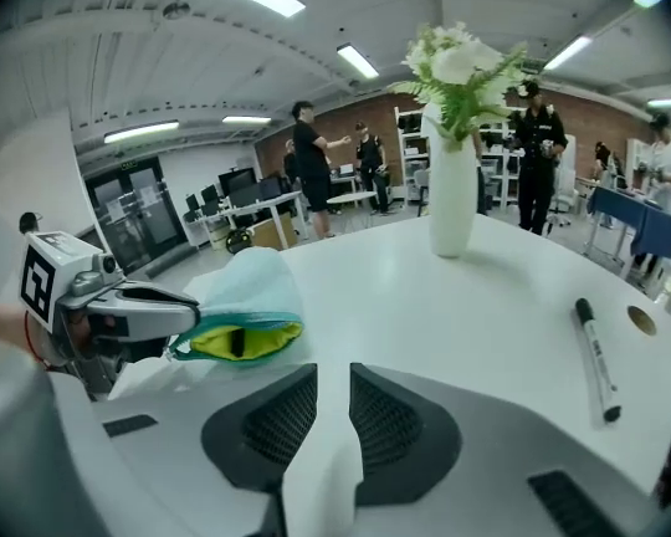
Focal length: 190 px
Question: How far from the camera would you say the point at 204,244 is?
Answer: 4.520 m

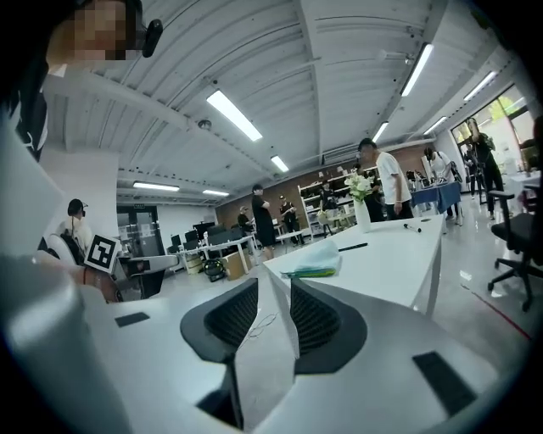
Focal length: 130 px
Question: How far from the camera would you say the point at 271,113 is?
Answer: 2.017 m

